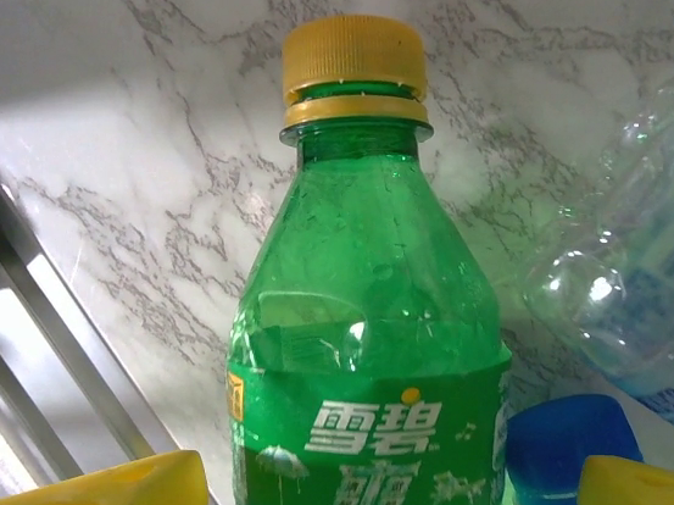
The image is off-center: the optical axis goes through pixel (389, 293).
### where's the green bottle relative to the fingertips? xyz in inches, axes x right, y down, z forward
[-0.2, -1.0, -0.4]

